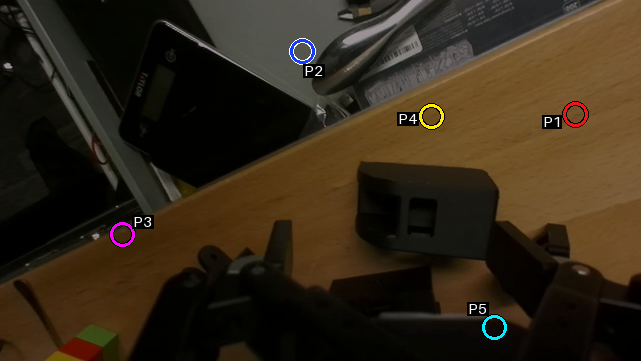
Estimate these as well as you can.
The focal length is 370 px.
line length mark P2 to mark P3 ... 25.3 cm
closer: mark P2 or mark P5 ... Mark P5
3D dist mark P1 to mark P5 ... 18.5 cm
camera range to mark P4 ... 24.0 cm
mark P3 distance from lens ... 32.9 cm
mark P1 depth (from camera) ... 22.1 cm
